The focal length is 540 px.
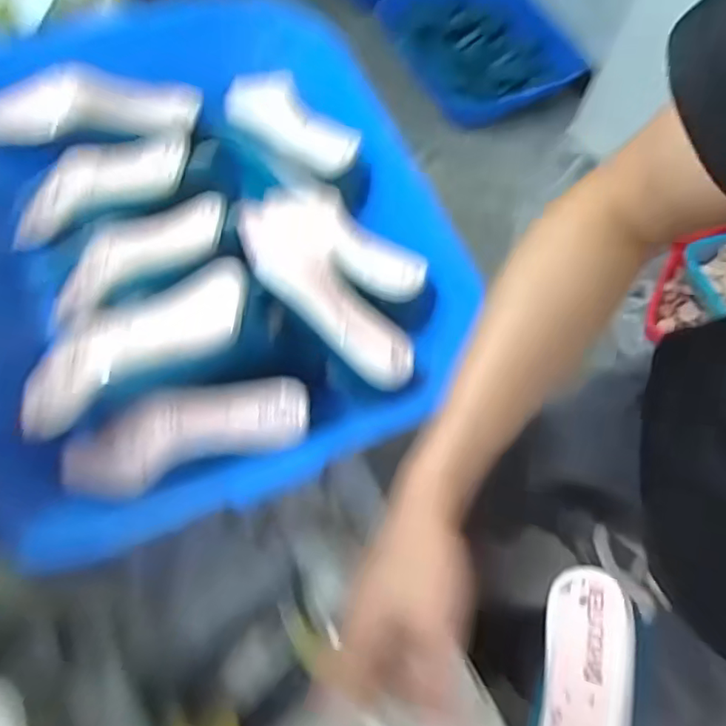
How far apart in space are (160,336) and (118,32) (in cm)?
42.1

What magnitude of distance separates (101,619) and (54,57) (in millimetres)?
642

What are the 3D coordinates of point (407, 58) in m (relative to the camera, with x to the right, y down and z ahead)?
(0.125, -0.858, 1.531)

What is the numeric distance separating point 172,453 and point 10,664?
22.7 cm

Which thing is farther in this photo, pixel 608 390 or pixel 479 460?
pixel 608 390

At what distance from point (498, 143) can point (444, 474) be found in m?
1.502

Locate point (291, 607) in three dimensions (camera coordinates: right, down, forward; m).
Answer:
(-0.071, 0.242, 0.536)

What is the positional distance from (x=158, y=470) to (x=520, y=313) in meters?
0.348

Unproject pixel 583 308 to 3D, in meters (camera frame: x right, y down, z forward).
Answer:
(0.146, -0.036, 0.358)

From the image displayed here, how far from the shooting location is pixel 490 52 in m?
1.662

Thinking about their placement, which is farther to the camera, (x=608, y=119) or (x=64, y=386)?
(x=608, y=119)

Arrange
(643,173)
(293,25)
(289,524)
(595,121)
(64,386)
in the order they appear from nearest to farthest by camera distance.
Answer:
(643,173) < (64,386) < (289,524) < (293,25) < (595,121)

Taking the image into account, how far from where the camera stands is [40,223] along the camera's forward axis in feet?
2.068

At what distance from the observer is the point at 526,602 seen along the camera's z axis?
0.998m

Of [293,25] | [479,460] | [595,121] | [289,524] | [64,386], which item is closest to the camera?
[479,460]

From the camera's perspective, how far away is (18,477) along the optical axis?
18.95 inches

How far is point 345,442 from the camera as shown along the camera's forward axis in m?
0.517

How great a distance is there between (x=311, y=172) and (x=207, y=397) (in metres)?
0.305

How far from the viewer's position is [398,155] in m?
0.618

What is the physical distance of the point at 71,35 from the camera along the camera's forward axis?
65.9 cm

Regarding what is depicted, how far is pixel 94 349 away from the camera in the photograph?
49.2 cm

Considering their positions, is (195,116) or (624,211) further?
(195,116)

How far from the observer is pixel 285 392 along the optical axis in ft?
1.748
